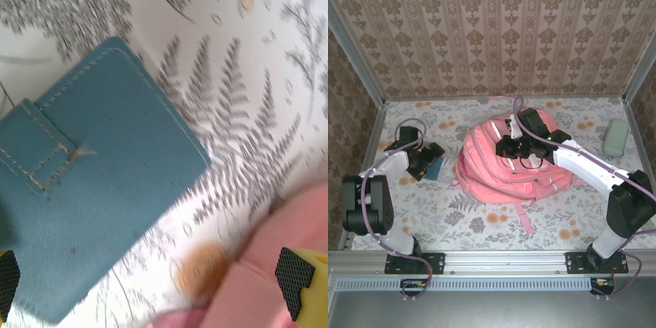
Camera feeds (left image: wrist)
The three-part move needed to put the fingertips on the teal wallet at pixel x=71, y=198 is 32 mm to the left, 9 mm up and 26 mm forward.
